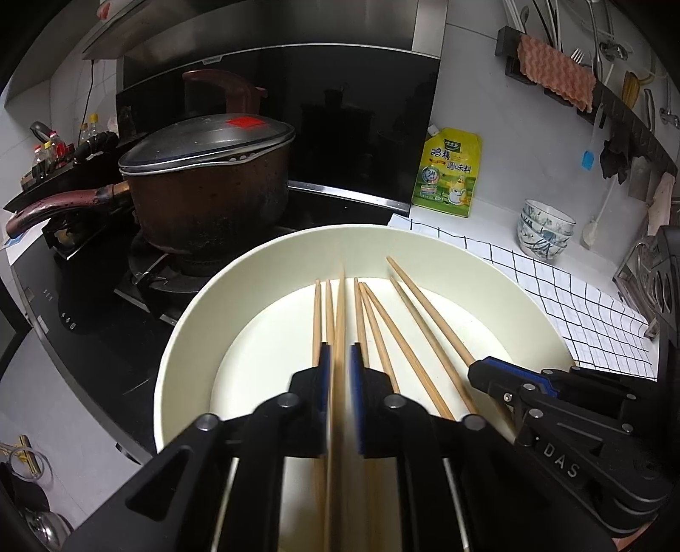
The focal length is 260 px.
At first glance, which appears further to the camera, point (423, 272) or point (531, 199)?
point (531, 199)

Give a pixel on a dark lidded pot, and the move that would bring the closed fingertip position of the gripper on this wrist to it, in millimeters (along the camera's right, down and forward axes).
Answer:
(212, 187), offset (-102, -113, 50)

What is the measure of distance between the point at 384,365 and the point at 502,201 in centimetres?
48.7

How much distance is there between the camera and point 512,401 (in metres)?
0.103

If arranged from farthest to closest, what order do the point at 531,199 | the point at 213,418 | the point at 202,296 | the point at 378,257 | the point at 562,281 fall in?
1. the point at 531,199
2. the point at 562,281
3. the point at 378,257
4. the point at 202,296
5. the point at 213,418

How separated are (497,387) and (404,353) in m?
0.093

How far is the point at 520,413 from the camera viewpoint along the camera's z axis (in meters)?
0.087

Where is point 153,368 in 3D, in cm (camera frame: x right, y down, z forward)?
(-17.5, 7.8, 18.9)

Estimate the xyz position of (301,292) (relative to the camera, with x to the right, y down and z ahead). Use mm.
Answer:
(-36, 7, 243)

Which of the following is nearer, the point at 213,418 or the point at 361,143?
the point at 213,418

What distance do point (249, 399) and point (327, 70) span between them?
0.486 m

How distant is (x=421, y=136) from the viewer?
14.94 inches

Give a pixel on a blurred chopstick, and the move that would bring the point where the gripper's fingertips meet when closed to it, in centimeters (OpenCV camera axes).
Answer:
(340, 306), offset (0.0, -1.6, 10.2)

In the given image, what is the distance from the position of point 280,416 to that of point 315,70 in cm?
49.6

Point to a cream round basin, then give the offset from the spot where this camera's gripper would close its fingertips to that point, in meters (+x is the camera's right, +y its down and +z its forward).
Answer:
(191, 322), offset (-0.093, -0.011, 0.013)

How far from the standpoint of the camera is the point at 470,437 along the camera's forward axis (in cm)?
6.1

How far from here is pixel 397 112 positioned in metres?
0.362

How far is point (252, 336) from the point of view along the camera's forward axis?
20.2 centimetres

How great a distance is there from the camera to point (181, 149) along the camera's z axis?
0.511 ft

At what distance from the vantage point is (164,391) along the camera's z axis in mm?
105
